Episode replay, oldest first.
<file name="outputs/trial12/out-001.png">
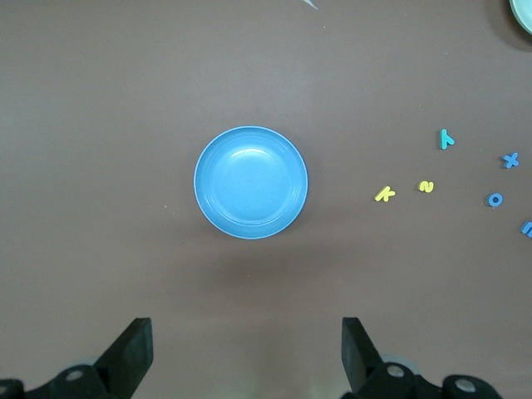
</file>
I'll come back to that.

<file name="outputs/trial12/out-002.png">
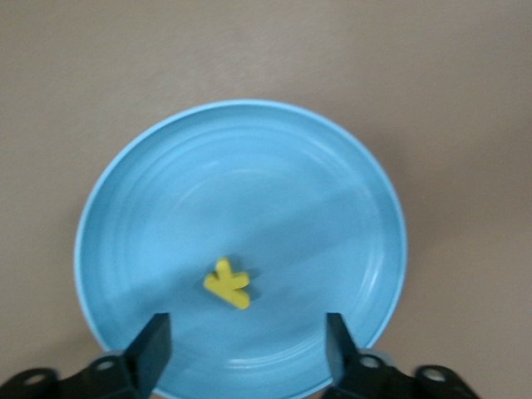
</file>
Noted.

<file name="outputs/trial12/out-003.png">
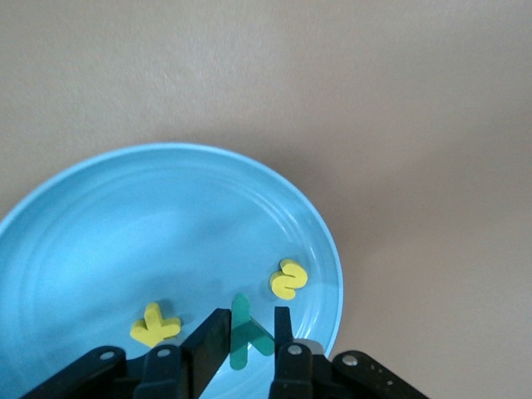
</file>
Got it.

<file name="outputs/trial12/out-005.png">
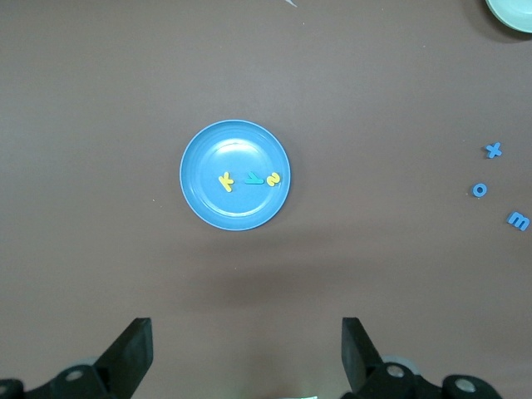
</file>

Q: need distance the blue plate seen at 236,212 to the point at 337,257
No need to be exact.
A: 0.21m
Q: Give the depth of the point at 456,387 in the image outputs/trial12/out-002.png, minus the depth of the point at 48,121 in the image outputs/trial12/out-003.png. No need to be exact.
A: -0.07m
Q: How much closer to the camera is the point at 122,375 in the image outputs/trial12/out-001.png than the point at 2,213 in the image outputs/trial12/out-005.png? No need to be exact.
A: 0.50m
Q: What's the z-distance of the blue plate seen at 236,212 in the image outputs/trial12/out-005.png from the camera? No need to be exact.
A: 0.60m
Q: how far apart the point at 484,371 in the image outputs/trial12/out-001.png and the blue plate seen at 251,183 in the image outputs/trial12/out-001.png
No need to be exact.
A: 0.62m
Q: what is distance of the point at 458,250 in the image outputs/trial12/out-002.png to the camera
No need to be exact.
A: 0.24m
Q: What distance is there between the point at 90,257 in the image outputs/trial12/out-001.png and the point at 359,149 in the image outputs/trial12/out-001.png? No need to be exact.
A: 0.54m
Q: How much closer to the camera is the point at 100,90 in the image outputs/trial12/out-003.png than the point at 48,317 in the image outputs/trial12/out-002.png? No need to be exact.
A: 0.04m
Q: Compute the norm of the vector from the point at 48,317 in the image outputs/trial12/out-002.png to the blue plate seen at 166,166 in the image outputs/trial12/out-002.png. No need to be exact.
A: 0.13m
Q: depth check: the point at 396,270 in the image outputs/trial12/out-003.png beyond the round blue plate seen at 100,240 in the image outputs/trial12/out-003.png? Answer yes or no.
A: yes
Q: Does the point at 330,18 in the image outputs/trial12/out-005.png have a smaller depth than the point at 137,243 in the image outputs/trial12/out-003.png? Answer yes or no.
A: no
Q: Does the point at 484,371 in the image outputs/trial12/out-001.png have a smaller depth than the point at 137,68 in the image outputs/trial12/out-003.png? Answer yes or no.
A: no
